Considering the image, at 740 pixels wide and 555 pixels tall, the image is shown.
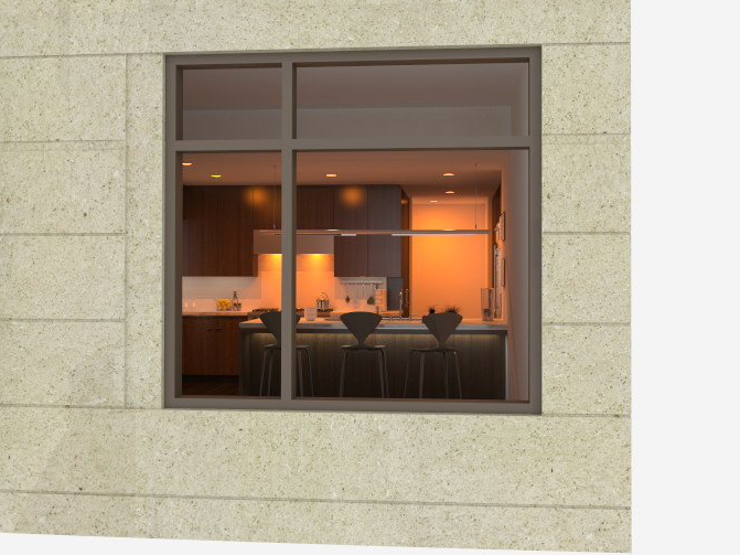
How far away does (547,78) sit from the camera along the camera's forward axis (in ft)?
18.9

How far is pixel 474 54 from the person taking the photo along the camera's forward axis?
5.88m

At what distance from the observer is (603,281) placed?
18.8 ft

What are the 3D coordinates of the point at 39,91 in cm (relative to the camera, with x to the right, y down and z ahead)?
(-207, -117, 612)

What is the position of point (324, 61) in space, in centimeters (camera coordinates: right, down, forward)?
(-28, -133, 598)

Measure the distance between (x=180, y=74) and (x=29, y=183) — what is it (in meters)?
1.17

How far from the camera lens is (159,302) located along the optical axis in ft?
19.9

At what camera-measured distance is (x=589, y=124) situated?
18.8 feet

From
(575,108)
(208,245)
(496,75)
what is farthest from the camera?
(208,245)

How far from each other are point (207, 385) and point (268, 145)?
22.5 feet

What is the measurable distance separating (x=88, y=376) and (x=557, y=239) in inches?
118

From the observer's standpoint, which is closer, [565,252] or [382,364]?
[565,252]

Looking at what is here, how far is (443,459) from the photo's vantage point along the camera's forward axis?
19.1 feet

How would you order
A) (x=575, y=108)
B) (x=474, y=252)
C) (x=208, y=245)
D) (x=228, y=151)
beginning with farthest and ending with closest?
(x=474, y=252) → (x=208, y=245) → (x=228, y=151) → (x=575, y=108)

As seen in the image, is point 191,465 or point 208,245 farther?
point 208,245

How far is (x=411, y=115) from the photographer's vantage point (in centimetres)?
927

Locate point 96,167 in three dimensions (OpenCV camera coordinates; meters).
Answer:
(-1.70, -0.69, 6.07)

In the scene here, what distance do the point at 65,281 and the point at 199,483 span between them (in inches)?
59.1

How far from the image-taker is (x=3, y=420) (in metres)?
6.16

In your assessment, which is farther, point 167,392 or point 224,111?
point 224,111

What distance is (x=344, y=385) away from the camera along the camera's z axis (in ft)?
33.4

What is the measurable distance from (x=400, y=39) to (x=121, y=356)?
8.48 ft

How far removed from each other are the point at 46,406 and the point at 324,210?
712 cm
